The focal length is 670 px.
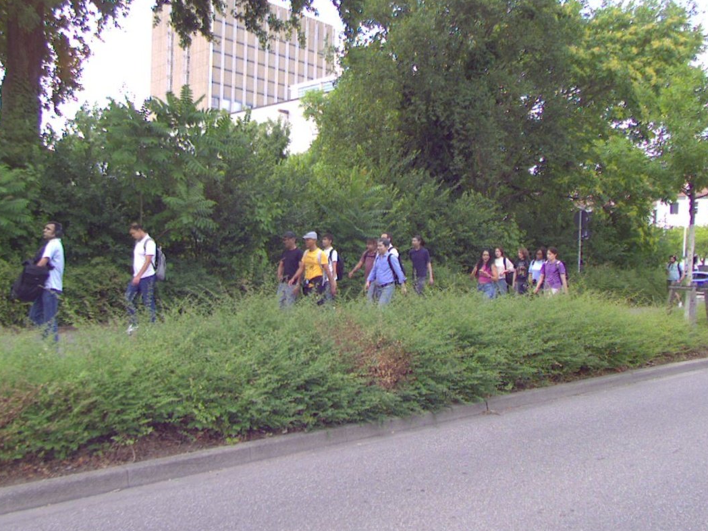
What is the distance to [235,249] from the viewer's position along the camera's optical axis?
13364 mm

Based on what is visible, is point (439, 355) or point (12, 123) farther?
point (12, 123)

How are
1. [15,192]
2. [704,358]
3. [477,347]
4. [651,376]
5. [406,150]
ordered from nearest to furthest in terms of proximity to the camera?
[477,347]
[651,376]
[15,192]
[704,358]
[406,150]

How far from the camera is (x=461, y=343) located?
738cm

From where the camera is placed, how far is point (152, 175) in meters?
11.3

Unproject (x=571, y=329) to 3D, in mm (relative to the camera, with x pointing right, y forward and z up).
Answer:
(2572, 8328, -736)

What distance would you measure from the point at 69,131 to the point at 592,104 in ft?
63.1

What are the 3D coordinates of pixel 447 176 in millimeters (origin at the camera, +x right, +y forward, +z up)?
(2985, 22089, 2774)

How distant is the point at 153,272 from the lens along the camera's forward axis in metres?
10.1

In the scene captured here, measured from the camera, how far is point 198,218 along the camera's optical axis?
1128 cm

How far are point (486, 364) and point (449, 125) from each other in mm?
14932

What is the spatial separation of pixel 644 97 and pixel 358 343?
10.2m

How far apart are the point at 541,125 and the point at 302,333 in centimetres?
1693

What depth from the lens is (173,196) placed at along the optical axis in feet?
40.2

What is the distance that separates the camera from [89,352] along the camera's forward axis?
475 cm

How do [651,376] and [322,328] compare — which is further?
[651,376]

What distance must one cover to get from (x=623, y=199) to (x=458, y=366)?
20655 mm

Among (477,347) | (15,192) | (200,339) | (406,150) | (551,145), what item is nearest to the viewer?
(200,339)

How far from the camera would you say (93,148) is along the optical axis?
1272cm

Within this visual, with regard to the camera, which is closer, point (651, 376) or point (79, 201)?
point (651, 376)

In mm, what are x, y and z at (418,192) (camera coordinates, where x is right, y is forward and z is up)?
(1728, 18649, 1929)

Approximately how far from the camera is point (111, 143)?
10.9m

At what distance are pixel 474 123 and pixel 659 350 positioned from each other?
939 cm
